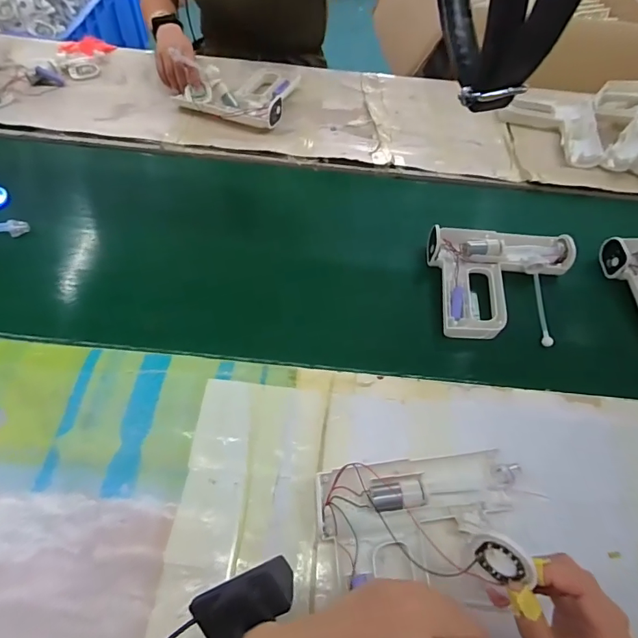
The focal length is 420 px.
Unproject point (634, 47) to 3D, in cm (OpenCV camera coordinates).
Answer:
(76.1, -65.6, 102.4)

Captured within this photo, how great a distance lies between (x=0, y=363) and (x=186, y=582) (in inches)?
13.35

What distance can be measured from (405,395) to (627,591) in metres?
0.281

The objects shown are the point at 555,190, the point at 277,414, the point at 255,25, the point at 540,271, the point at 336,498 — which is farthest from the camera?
the point at 255,25

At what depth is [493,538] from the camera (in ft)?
1.003

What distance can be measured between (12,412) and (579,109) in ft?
3.611

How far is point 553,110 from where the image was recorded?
87.5cm

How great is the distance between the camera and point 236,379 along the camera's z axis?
0.517m

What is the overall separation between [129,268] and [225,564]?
1.570ft

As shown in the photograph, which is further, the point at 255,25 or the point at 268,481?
the point at 255,25

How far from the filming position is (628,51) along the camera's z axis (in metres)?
1.039

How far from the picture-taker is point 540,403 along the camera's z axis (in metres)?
0.525

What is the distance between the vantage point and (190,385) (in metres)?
0.508

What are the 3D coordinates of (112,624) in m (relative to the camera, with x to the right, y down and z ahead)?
(-0.188, 0.277, 0.385)

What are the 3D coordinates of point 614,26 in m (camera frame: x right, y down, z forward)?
(0.721, -0.713, 1.033)

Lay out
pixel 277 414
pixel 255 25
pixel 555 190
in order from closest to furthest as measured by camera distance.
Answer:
1. pixel 277 414
2. pixel 555 190
3. pixel 255 25

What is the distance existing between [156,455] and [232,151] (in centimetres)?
54.9

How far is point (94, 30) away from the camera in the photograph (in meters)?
1.087

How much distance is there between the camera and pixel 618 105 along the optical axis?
2.937 ft

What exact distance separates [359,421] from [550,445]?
229 mm

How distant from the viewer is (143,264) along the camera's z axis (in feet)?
2.310

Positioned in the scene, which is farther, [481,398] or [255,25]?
[255,25]
